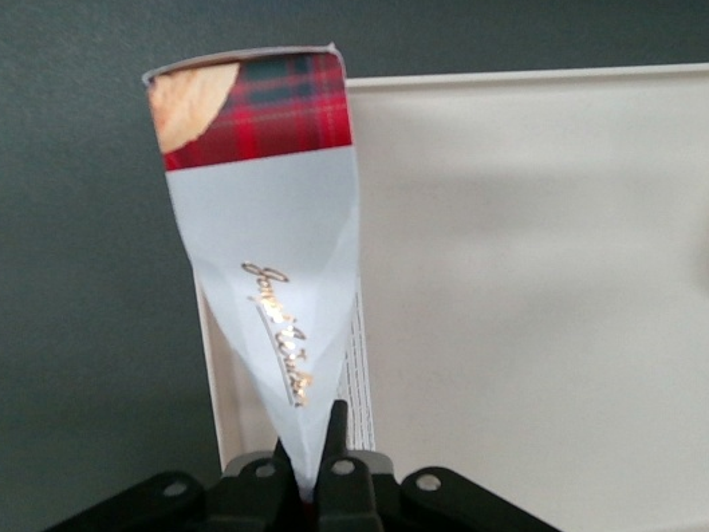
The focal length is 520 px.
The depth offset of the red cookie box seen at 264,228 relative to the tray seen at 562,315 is -14.3cm.
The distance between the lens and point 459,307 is 25.0cm.
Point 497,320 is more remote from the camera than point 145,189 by 3.7cm.
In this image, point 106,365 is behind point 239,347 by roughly 11.3cm.
